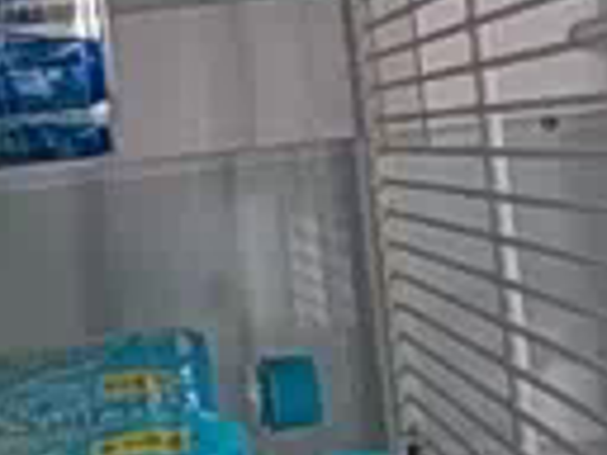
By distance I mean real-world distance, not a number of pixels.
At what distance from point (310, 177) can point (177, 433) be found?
311 mm

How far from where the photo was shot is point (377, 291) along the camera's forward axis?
2.026ft

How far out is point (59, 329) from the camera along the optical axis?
59.4 centimetres

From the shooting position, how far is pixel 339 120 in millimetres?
591

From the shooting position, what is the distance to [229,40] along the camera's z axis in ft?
1.896

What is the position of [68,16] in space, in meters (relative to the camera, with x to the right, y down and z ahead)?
(-0.061, -0.055, 0.262)

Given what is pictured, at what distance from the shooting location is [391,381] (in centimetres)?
61.2

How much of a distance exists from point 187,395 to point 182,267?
0.189m

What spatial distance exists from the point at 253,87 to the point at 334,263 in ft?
0.372

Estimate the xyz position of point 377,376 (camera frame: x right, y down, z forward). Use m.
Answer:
(0.038, 0.085, 0.625)

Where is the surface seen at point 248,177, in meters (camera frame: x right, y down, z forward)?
(-0.034, -0.029, 0.605)

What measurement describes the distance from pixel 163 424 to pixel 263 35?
310 millimetres

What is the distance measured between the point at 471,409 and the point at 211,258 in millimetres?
162

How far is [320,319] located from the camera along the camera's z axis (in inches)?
24.36

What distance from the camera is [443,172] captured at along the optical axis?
548mm

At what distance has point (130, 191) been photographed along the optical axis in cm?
59.4

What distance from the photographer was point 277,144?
59.1cm
